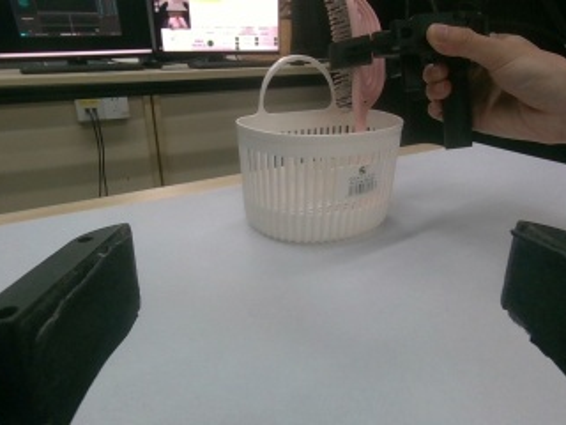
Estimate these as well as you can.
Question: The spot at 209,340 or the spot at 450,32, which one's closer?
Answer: The spot at 209,340.

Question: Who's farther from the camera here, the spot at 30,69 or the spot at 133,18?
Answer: The spot at 133,18.

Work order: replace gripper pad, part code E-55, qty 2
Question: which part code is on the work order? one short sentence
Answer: The part code is E-55.

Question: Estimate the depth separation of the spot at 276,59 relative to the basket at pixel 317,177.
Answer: Approx. 158.3 centimeters.

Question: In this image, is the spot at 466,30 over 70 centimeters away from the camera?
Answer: No.

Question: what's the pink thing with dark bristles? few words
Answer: a hairbrush

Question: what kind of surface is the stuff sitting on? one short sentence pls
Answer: It's a flat, pale tabletop.

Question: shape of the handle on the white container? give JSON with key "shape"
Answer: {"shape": "arch"}

